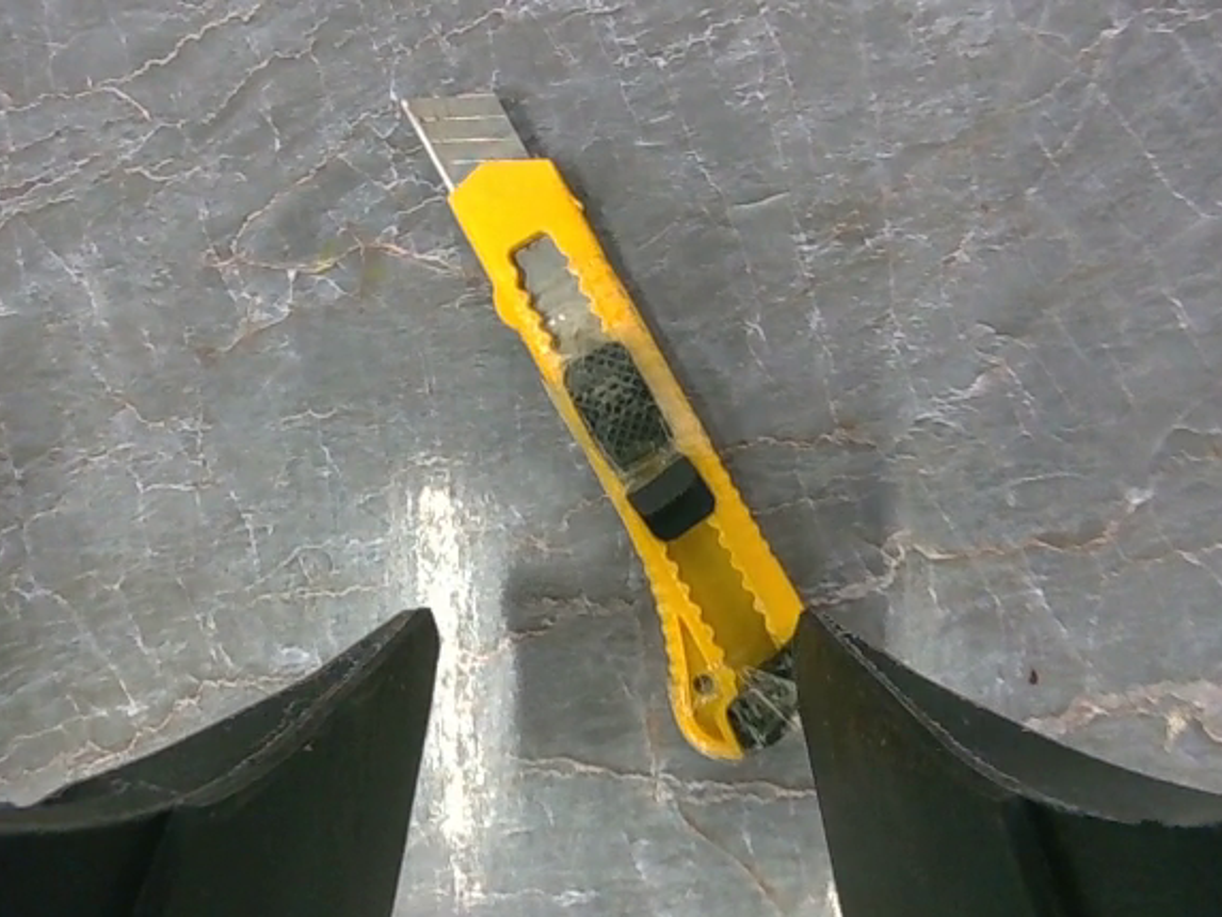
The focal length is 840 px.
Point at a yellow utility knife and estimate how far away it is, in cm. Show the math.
Location: (726, 598)
Edge pixels: (486, 94), (774, 741)
Size in the image = √((774 - 486)² + (741 - 94)²) = 708 px
Actual size ≈ 14.6 cm
Distance from the camera = focal length · actual size / size in the image = 840 · 14.6 / 708 = 17.3 cm
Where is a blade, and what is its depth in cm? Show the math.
Location: (465, 133)
Edge pixels: (426, 150), (503, 108)
Size in the image = √((503 - 426)² + (150 - 108)²) = 88 px
Actual size ≈ 1.8 cm
Distance from the camera = focal length · actual size / size in the image = 840 · 1.8 / 88 = 17.2 cm
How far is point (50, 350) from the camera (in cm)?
18.8
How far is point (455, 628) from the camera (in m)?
0.180
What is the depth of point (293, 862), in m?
0.084
